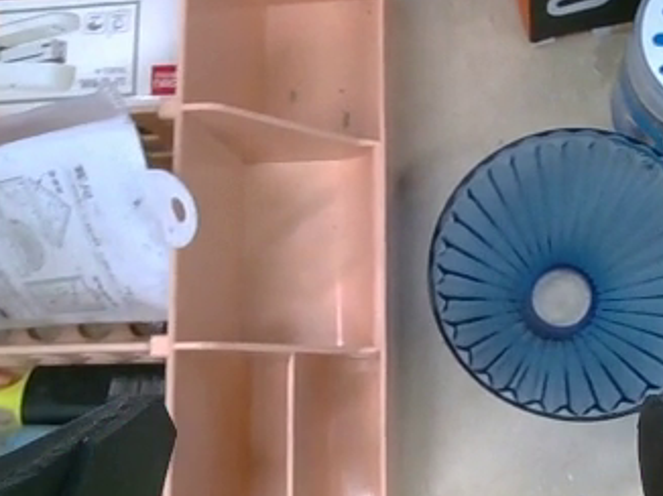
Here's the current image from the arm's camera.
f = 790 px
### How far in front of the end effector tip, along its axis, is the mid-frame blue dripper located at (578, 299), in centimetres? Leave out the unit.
13.4

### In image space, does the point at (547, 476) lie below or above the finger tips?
below

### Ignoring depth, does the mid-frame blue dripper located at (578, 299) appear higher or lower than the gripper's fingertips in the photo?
higher

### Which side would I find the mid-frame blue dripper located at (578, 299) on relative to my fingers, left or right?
right

